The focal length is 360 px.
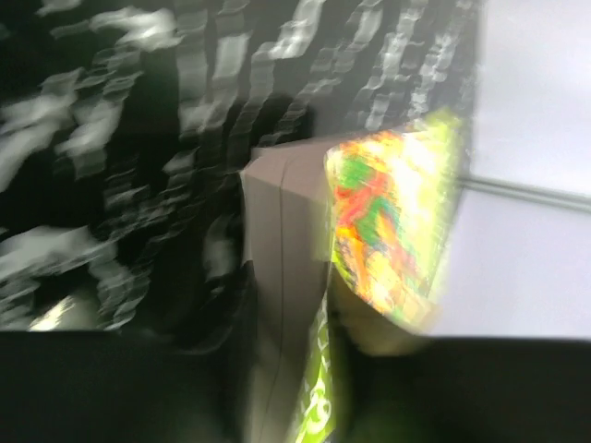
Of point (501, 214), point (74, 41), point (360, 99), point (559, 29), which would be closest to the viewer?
point (74, 41)

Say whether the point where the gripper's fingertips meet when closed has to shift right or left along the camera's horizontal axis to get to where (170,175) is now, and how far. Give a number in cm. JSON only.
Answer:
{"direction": "left", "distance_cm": 4.9}

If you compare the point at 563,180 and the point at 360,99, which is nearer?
the point at 360,99

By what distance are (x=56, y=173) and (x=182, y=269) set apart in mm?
68

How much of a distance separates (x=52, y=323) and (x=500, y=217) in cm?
100.4

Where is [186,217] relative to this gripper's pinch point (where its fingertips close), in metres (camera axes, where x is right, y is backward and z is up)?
(-0.046, -0.007, 0.023)

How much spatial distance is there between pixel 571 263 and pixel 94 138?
0.999 meters

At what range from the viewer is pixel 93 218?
122mm

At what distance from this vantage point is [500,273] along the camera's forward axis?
866 mm

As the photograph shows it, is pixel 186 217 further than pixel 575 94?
No

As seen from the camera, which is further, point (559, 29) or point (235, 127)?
point (559, 29)

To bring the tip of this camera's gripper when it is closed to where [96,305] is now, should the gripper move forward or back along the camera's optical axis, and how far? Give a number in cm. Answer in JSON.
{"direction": "back", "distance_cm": 1.8}

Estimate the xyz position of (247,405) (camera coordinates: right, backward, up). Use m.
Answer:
(-0.014, -0.097, -0.049)

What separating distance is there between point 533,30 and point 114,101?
65.9 centimetres

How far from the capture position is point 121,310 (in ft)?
0.462

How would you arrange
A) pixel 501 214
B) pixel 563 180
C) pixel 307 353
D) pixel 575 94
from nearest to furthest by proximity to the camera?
pixel 307 353 < pixel 575 94 < pixel 563 180 < pixel 501 214

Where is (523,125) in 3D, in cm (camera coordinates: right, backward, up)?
(46.5, -73.2, 20.6)

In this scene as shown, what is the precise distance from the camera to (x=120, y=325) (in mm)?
142

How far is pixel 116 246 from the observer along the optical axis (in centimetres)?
13.2

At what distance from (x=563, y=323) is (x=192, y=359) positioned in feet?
3.185

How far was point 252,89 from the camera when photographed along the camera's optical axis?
172 mm

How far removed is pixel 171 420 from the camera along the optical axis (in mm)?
47

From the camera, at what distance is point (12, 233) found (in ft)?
0.338

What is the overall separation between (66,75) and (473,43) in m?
0.625

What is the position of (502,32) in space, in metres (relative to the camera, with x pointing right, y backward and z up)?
(0.332, -0.573, 0.310)

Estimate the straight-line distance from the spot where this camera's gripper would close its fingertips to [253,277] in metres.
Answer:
0.025

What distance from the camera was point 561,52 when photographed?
56.1cm
